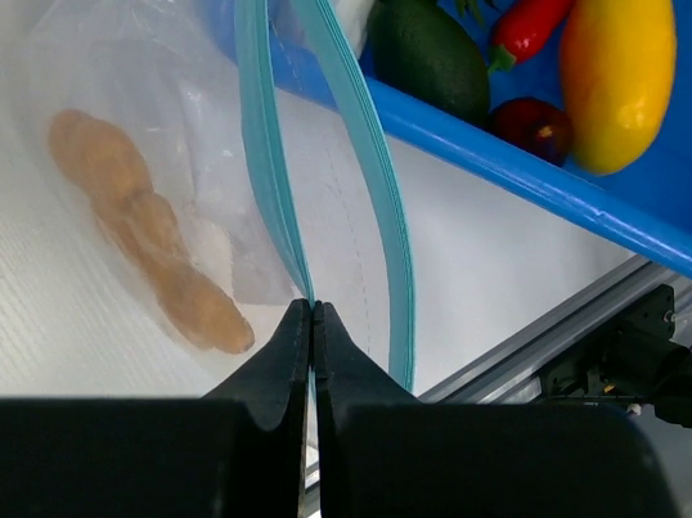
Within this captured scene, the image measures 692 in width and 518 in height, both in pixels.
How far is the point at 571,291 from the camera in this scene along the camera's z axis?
0.502m

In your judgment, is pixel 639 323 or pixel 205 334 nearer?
pixel 205 334

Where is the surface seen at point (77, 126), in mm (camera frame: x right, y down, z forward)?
(-143, -71, 258)

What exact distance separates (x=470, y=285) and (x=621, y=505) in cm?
41.3

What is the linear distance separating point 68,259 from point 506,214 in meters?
0.336

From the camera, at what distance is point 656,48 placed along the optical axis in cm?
27.1

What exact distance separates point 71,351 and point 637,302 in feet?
1.770

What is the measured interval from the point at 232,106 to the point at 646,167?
10.02 inches

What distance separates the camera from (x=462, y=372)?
456mm

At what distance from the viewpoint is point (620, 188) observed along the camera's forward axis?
0.308m

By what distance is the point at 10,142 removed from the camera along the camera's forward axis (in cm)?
25.2

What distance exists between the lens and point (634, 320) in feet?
1.786

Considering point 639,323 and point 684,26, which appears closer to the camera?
point 684,26

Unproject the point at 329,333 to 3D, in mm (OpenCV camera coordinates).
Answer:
(-4, 17, 114)

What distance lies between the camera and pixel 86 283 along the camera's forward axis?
0.286m

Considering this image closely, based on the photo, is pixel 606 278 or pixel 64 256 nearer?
pixel 64 256

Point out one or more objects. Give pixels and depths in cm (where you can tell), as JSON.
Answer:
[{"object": "green avocado", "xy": [430, 54]}, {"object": "zip-top bag", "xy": [165, 90], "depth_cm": 27.6}, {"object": "zipper", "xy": [254, 129]}]

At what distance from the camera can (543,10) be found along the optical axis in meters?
0.298
